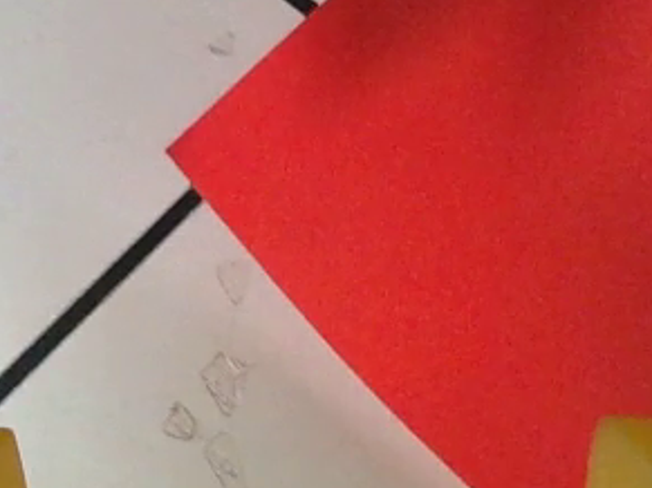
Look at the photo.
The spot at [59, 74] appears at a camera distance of 17 cm.
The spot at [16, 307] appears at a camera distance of 16 cm.
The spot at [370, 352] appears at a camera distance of 15 cm.
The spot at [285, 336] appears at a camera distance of 15 cm.
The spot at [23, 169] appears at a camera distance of 16 cm.
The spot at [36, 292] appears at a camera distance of 16 cm.
